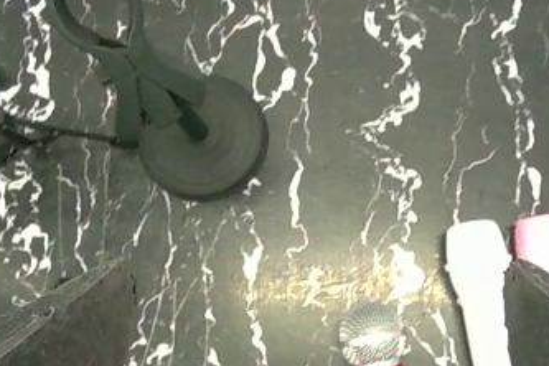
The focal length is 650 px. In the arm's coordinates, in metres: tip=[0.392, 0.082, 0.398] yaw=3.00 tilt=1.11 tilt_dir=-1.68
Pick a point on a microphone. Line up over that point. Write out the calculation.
Microphone: at (371, 332)
Where the gripper would land: (346, 331)
Gap right in the image ≈ 0.019 m
Gap up in the image ≈ 0.000 m
Image right, in the arm's axes = (cos(yaw), sin(yaw)) = (cos(3.00), sin(3.00)) = (-0.990, 0.141)
Image up, in the arm's axes = (-sin(yaw), cos(yaw)) = (-0.141, -0.990)
Move = gap right × image right + gap up × image up = 0.019 × (-0.990, 0.141) + 0.000 × (-0.141, -0.990) = (-0.019, 0.003) m
New position = tip + move = (0.392, 0.082) + (-0.019, 0.003) = (0.373, 0.085) m
Distance to move = √((-0.019)² + 0.003²) = 0.019 m
Lined up before the move (within 0.02 m)? 0.019 < 0.02, so yes
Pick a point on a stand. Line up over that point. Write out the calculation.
Stand: at (198, 134)
Where the gripper would land: (346, 331)
Gap right in the image ≈ -0.119 m
Gap up in the image ≈ 0.157 m
Image right, in the arm's axes = (cos(yaw), sin(yaw)) = (cos(3.00), sin(3.00)) = (-0.990, 0.141)
Image up, in the arm's axes = (-sin(yaw), cos(yaw)) = (-0.141, -0.990)
Move = gap right × image right + gap up × image up = -0.119 × (-0.990, 0.141) + 0.157 × (-0.141, -0.990) = (0.096, -0.172) m
New position = tip + move = (0.392, 0.082) + (0.096, -0.172) = (0.488, -0.090) m
Distance to move = √(0.096² + (-0.172)²) = 0.197 m
Lined up before the move (within 0.02 m)? 0.197 ≥ 0.02, so no
